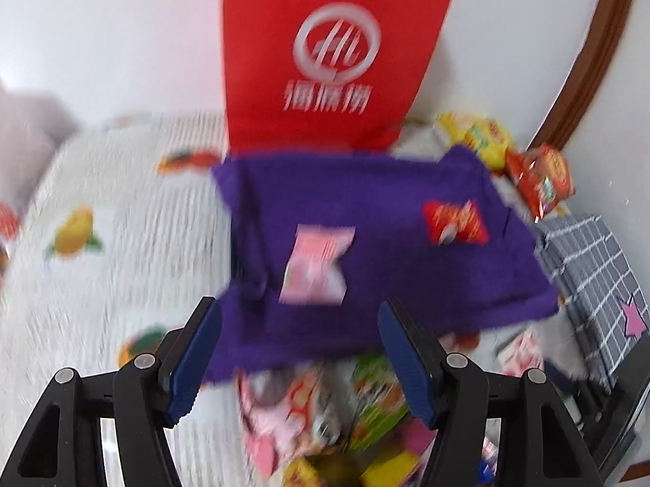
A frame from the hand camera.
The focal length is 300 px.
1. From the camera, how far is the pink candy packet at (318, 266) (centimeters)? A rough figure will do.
24cm.
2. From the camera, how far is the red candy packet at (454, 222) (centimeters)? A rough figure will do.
29cm.
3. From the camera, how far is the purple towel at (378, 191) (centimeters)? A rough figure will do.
33cm.
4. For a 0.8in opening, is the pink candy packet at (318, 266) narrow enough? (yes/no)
No.
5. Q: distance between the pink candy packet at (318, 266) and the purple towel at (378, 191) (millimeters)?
140mm.
